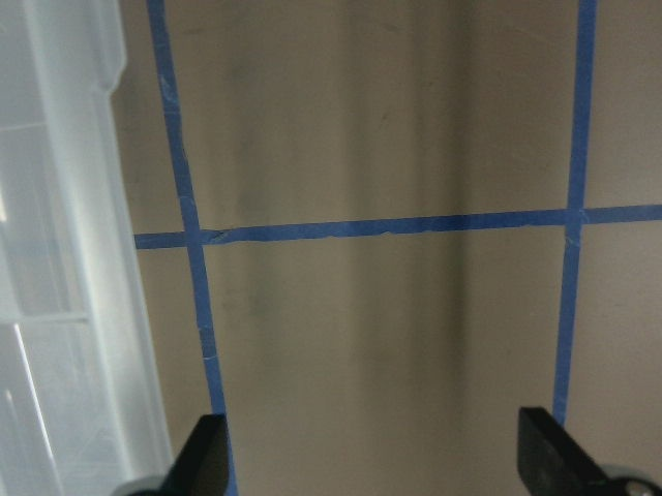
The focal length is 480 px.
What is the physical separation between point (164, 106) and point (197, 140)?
2.6 cm

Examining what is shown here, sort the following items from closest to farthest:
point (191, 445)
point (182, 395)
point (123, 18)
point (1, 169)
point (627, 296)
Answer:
1. point (191, 445)
2. point (123, 18)
3. point (1, 169)
4. point (627, 296)
5. point (182, 395)

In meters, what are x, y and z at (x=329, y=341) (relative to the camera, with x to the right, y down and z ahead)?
(-0.002, 0.063, 0.322)

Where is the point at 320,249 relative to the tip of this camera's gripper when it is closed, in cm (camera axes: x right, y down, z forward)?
(-2.0, -5.7, 14.4)

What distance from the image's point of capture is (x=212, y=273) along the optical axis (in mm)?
310

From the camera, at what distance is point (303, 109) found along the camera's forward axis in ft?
0.920

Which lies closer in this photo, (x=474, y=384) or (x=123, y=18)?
(x=123, y=18)

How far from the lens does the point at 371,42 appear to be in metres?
0.270

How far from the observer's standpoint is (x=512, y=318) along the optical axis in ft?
1.036

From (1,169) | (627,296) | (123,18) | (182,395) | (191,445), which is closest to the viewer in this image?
(191,445)

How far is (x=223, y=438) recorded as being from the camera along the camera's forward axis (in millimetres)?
142

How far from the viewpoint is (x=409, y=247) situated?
0.303 meters

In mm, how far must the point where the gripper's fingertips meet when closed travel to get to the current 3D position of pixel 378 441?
202

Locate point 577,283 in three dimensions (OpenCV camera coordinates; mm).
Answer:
(157, 23, 308)

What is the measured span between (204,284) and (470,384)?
192mm

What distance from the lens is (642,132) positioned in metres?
0.281

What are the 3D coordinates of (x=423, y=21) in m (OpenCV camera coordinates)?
(0.050, -0.126, 0.266)

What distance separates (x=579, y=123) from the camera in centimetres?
28.0

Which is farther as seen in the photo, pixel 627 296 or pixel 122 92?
pixel 627 296

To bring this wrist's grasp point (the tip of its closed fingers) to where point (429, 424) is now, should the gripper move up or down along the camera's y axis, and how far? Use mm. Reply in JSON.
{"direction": "down", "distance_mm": 67}

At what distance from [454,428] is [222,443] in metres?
0.243

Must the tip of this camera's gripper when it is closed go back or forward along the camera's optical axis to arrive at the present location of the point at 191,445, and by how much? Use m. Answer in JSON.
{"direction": "back", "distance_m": 0.036}

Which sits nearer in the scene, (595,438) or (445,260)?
(445,260)

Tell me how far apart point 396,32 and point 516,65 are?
71mm

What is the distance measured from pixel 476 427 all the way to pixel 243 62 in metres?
0.285

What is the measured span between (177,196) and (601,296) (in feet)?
0.908

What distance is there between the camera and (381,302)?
1.030 ft
